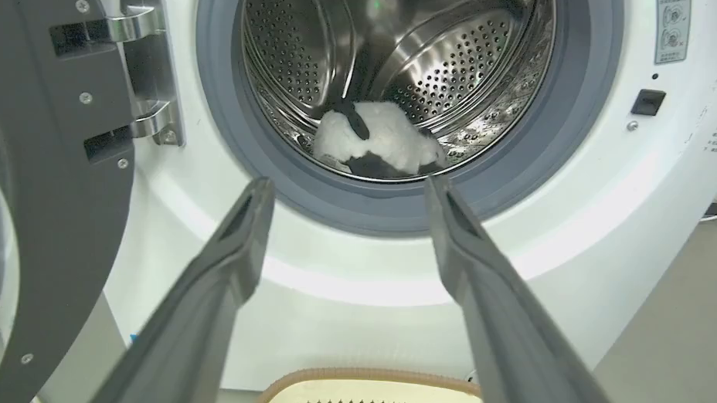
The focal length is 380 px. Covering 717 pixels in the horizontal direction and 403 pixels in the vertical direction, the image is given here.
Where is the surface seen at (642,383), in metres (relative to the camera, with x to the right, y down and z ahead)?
(0.478, 0.307, 0.630)

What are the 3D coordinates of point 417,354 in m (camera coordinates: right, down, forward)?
(0.075, 0.195, 0.491)

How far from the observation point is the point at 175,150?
1.199 ft

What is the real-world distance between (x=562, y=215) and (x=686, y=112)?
0.14m

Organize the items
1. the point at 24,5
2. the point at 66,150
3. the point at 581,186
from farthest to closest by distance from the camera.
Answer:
the point at 581,186 > the point at 66,150 > the point at 24,5

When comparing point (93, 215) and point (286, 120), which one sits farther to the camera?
point (286, 120)

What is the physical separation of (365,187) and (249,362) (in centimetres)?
28.8

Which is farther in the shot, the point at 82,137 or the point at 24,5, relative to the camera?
the point at 82,137

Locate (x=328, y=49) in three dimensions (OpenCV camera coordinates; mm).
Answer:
(-33, -168, 414)

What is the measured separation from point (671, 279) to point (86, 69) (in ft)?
3.46

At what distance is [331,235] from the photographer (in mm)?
415

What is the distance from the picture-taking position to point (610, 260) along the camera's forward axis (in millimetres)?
400

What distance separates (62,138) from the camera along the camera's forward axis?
259mm

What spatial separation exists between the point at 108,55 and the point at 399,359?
44.8 centimetres

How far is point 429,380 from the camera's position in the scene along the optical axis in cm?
45.7

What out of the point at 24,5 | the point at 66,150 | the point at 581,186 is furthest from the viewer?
the point at 581,186

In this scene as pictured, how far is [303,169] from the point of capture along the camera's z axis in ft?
1.42

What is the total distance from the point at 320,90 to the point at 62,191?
272 millimetres

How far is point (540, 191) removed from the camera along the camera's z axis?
38.0 centimetres

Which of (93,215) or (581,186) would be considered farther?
(581,186)

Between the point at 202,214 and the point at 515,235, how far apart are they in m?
0.33

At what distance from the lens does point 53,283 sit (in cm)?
28.4

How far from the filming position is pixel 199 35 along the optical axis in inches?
12.15
